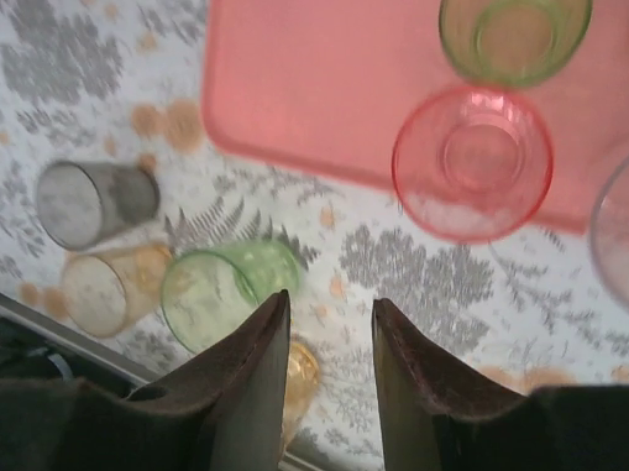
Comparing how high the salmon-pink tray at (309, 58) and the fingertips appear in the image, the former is higher.
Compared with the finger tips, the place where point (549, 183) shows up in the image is higher.
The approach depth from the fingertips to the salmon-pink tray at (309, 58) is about 0.262 metres.
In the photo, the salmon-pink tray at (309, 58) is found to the left of the gripper.
